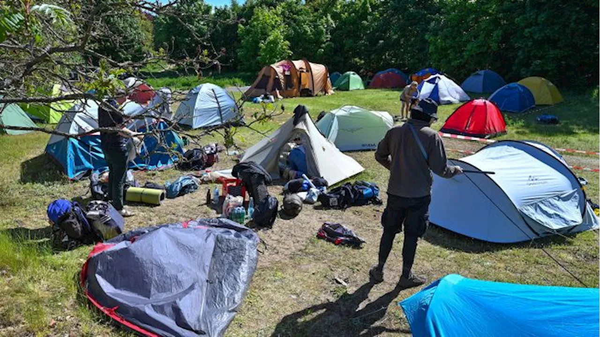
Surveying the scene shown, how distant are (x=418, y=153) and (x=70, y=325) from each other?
3.56 m

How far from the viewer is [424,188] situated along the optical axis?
4.43 m

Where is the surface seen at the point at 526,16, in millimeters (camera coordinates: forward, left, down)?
(19547, -9858, -6606)

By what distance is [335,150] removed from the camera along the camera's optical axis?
9.05 meters

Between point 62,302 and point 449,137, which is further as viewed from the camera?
point 449,137

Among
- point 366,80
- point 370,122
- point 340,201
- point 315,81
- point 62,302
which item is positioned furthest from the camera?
point 366,80

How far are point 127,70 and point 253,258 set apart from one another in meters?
2.99

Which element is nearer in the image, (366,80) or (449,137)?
(449,137)

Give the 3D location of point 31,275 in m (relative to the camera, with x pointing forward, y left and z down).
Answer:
(4.67, 2.79, 1.12)

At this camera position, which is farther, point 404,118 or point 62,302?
point 404,118

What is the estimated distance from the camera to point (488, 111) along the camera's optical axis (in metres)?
12.6

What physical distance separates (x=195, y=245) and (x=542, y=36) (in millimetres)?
19324

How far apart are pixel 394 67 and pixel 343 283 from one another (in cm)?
2482

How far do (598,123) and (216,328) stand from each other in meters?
14.6

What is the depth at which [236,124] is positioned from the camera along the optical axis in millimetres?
2959

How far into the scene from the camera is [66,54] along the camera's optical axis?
389cm

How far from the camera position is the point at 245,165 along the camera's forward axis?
24.2 ft

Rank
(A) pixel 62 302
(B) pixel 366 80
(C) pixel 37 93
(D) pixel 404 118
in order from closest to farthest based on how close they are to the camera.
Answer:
(C) pixel 37 93, (A) pixel 62 302, (D) pixel 404 118, (B) pixel 366 80

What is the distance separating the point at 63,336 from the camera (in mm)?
3879

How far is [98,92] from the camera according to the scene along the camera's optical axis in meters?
2.20

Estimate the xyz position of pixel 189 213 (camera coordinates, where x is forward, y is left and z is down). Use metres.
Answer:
(7.10, 1.74, 0.70)

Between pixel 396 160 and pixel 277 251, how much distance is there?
2124 mm

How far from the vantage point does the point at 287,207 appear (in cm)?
686
